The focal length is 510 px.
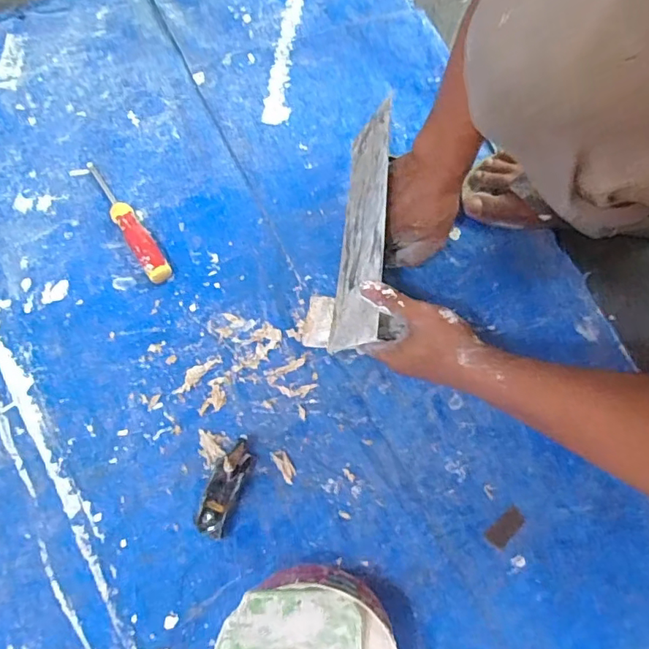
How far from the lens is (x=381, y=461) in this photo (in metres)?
0.558

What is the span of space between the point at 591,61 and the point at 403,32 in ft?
1.539

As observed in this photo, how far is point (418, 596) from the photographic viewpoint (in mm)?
533

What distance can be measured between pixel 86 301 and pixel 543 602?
593 millimetres

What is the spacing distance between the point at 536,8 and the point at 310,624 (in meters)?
0.511

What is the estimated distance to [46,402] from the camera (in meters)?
0.573

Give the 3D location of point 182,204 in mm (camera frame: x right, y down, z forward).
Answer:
(-171, -145, 617)

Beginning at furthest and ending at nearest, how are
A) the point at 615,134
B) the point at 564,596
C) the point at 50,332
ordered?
the point at 50,332 > the point at 564,596 > the point at 615,134

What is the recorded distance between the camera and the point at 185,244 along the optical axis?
1.997ft

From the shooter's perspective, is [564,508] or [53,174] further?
[53,174]

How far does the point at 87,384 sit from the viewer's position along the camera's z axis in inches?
22.79

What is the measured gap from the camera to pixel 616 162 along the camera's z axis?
0.878 ft

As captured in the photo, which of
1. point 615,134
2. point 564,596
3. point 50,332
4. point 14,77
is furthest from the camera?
point 14,77

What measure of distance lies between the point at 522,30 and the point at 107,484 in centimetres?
55.3

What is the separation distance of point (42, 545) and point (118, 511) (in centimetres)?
8.7

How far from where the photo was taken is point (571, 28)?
0.767 ft

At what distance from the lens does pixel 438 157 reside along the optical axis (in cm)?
48.1

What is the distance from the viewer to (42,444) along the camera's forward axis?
0.564m

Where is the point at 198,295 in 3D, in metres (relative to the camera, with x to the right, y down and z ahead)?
(-0.146, -0.033, 0.595)

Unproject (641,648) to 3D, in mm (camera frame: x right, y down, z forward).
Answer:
(318, 325, 514)

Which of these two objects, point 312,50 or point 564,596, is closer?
point 564,596

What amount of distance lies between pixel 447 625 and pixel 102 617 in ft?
1.172
